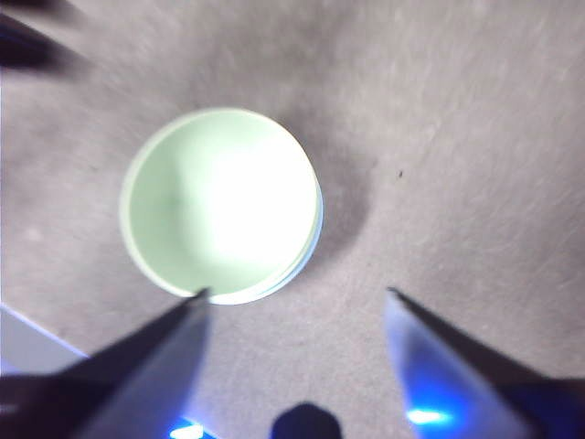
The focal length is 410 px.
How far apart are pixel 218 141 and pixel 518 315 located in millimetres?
266

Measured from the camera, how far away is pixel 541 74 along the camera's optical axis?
1.166 ft

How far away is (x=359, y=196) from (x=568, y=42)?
0.744 feet

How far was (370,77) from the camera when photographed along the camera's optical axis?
0.39m

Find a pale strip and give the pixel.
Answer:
(27,343)

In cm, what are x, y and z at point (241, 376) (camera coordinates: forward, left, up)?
(33.2, 4.7, -12.7)

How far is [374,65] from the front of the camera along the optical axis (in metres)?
0.39

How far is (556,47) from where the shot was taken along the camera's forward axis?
1.183ft

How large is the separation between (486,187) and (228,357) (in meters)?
0.25

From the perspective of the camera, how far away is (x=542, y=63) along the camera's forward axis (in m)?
0.36

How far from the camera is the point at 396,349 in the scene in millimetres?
101

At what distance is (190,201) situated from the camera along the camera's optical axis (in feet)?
1.14

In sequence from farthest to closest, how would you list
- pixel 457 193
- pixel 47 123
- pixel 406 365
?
1. pixel 47 123
2. pixel 457 193
3. pixel 406 365

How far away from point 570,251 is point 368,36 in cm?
26.0

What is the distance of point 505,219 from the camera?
0.33 metres

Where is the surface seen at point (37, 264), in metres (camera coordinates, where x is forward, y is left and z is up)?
(0.397, 0.251, -0.045)

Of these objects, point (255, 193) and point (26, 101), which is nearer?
point (255, 193)

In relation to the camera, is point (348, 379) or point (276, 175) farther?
point (276, 175)
